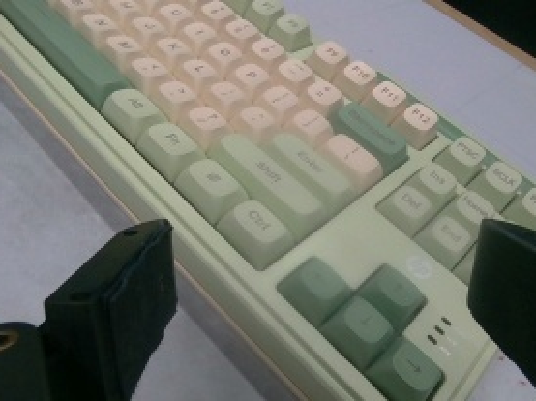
### To set a block down between the green space bar located at column 86, row 68 and the Ctrl key located at column 254, row 231 in the image, which side of the Ctrl key located at column 254, row 231 should it go on, right or left? Answer in JSON.
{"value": "left"}

### Suppose the robot is aiming for the Ctrl key located at column 254, row 231 but is positioned above the green space bar located at column 86, row 68 by mistake. To fix this, should it move right or left? Answer in JSON.
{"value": "right"}

